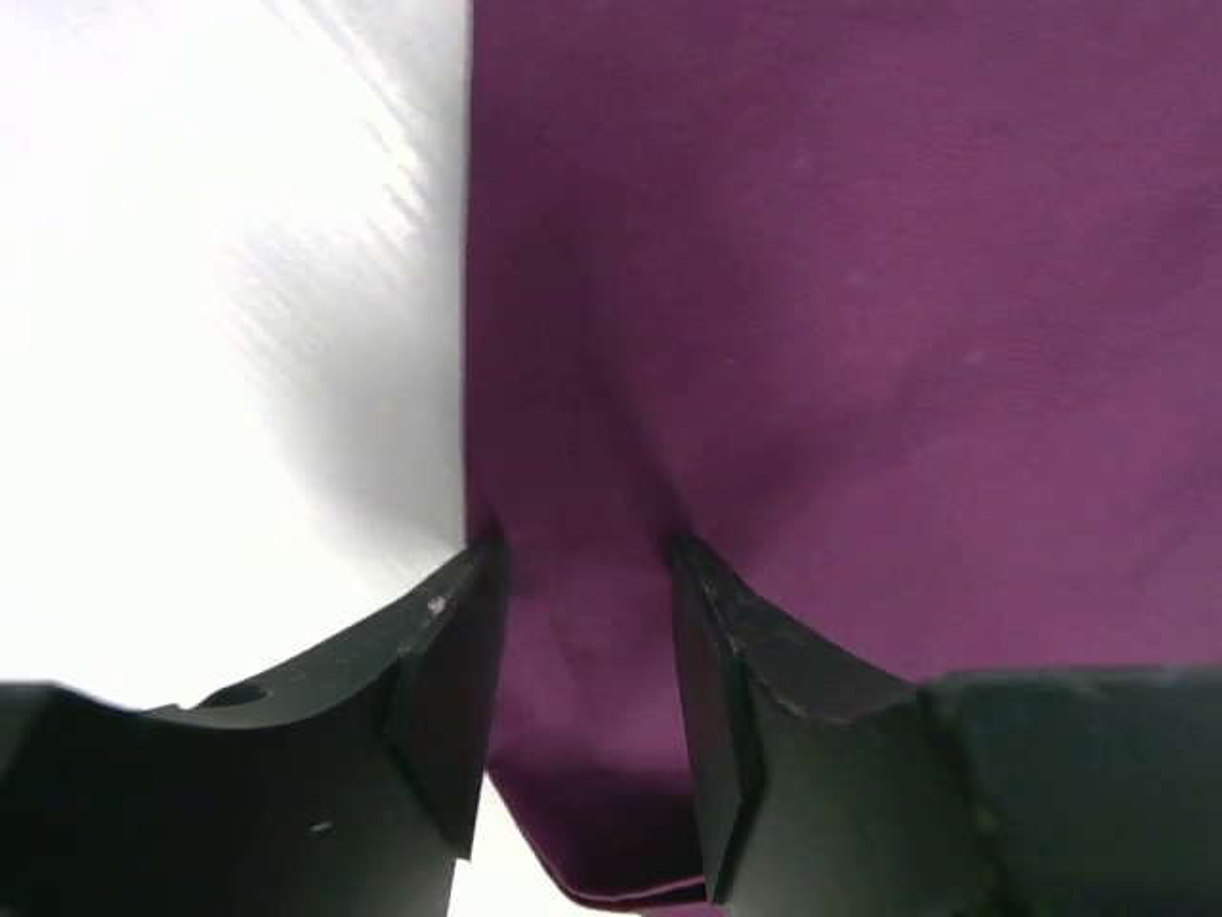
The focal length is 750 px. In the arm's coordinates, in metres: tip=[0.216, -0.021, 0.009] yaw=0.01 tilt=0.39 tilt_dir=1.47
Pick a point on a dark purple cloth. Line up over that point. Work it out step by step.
Dark purple cloth: at (846, 291)
Where the gripper would land: (587, 550)
Error right in the image ≈ 0.044 m
Error up in the image ≈ 0.053 m
Image right, in the arm's axes = (cos(yaw), sin(yaw)) = (cos(0.01), sin(0.01)) = (1.000, 0.010)
Image up, in the arm's axes = (-sin(yaw), cos(yaw)) = (-0.010, 1.000)
Move = error right × image right + error up × image up = 0.044 × (1.000, 0.010) + 0.053 × (-0.010, 1.000) = (0.043, 0.053) m
Target = tip + move = (0.216, -0.021) + (0.043, 0.053) = (0.259, 0.032) m
Distance to move = √(0.043² + 0.053²) = 0.068 m
Lined up to begin with (within 0.02 m)? 0.068 ≥ 0.02, so no
